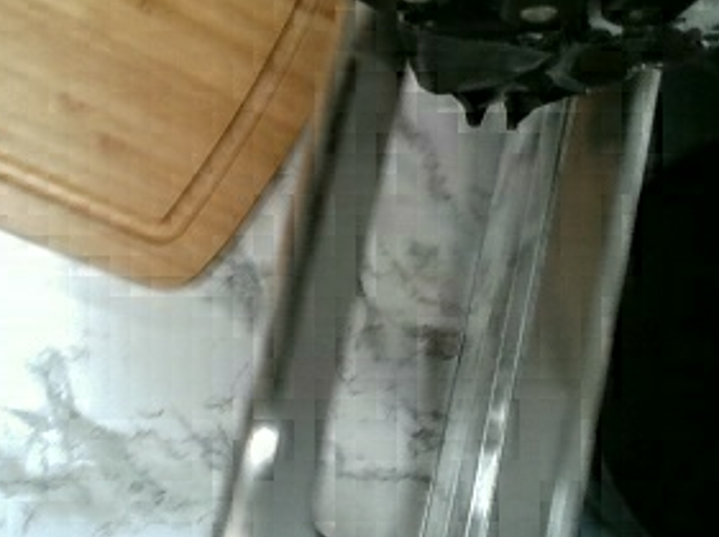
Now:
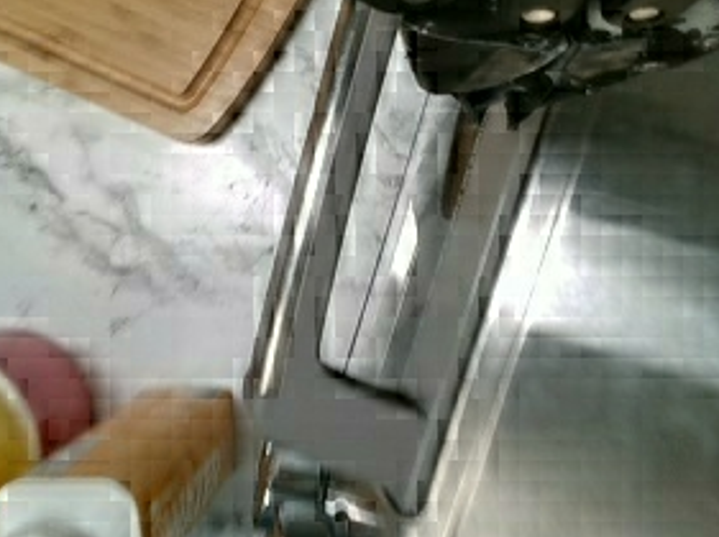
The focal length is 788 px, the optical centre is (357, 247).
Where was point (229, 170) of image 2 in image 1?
[210, 323]
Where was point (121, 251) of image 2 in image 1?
[42, 455]
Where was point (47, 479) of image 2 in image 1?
out of view
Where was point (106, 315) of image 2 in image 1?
out of view
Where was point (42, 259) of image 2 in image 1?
out of view
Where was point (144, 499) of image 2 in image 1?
out of view
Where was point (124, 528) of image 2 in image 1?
out of view
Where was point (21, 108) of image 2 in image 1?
out of view
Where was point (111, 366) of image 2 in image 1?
out of view
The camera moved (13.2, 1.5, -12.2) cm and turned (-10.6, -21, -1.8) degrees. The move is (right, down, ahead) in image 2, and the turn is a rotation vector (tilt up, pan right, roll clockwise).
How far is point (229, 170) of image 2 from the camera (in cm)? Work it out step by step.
Match in image 1: (210, 323)
Lens distortion: small
With the camera's turn undone = (210, 323) rotated by (10.6, 21, 1.8) degrees = (503, 175)
Shift in x = 503 - 229 = 274 px
Pixels from centre = 503 - 357 = 146 px
Depth = (focal length · move right - pixels from centre · move ahead) / shift = (788 · 13.2 - 146 · (-12.2)) / 274 = (10401.6 - (-1781.2)) / 274 = 12182.8 / 274 = 44.5 cm
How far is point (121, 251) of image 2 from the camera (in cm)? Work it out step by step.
Match in image 1: (42, 455)
Lens distortion: small
With the camera's turn undone = (42, 455) rotated by (10.6, 21, 1.8) degrees = (348, 289)
Shift in x = 348 - 121 = 227 px
Pixels from centre = 348 - 357 = -9 px
Depth = (focal length · move right - pixels from centre · move ahead) / shift = (788 · 13.2 - (-9) · (-12.2)) / 227 = (10401.6 - 109.8) / 227 = 10291.8 / 227 = 45.3 cm
